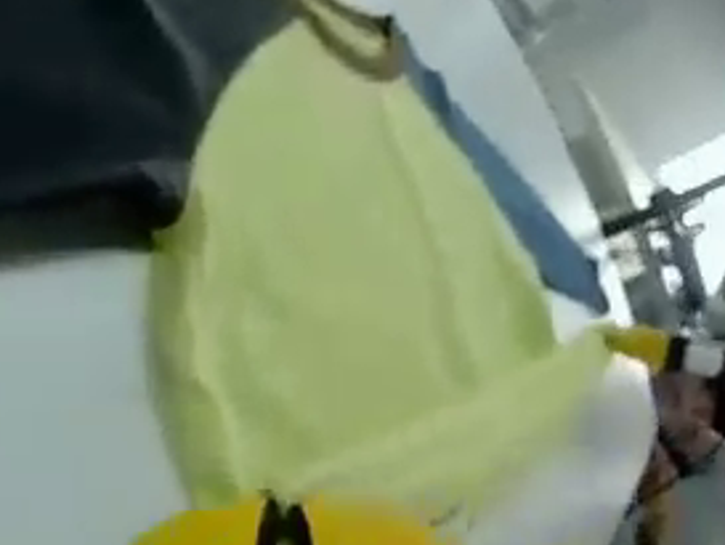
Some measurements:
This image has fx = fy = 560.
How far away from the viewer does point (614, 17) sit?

About 455.0 centimeters.

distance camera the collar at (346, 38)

About 33.4 centimeters.

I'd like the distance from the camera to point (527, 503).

About 31.1 centimeters.

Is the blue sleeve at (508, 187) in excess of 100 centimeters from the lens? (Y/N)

N.

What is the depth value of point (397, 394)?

About 23.5 centimeters.

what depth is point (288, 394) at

About 18.2 centimeters.

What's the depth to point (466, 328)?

About 31.2 centimeters.

